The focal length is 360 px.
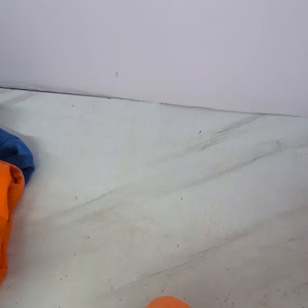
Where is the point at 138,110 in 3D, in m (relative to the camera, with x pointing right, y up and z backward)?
(-0.023, 0.061, -0.580)

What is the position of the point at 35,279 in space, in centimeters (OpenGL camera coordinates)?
(-15.4, -15.2, -44.9)

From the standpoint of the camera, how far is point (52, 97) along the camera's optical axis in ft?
2.043

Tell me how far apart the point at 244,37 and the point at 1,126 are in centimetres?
40.3

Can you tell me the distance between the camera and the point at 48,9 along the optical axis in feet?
1.645

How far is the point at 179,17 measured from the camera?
0.458 meters

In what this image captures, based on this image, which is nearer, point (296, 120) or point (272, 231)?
point (272, 231)

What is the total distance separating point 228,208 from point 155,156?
131mm

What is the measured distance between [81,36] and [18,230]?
267 mm

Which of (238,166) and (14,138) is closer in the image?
(238,166)

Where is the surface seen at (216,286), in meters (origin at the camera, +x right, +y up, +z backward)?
(0.075, -0.149, -0.413)

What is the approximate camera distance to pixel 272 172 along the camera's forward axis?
0.487 meters

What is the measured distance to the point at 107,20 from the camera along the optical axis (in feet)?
1.600

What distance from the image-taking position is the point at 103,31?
503 millimetres

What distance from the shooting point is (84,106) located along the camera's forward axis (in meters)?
0.602

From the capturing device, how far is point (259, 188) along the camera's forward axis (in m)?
0.476

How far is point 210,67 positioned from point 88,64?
7.27 inches

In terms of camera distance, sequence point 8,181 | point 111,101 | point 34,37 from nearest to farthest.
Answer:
point 8,181 → point 34,37 → point 111,101

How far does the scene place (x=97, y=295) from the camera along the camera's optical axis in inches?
16.78

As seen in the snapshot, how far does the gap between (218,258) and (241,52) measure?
0.806ft

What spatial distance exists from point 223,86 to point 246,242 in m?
0.211

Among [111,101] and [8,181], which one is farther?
[111,101]

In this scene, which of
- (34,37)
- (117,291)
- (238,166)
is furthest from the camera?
(34,37)
